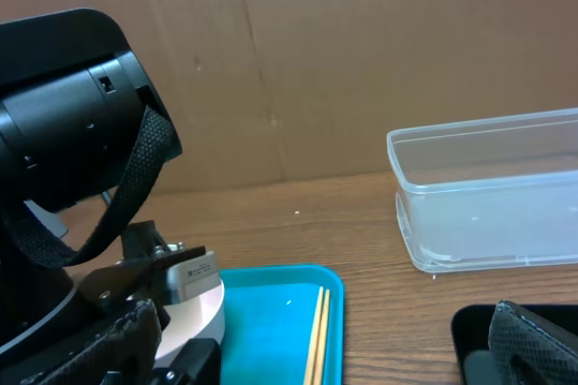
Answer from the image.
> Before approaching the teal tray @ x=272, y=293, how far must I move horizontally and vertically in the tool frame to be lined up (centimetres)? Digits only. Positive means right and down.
(-5.6, 18.6)
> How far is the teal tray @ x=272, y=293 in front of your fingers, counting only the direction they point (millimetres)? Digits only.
224
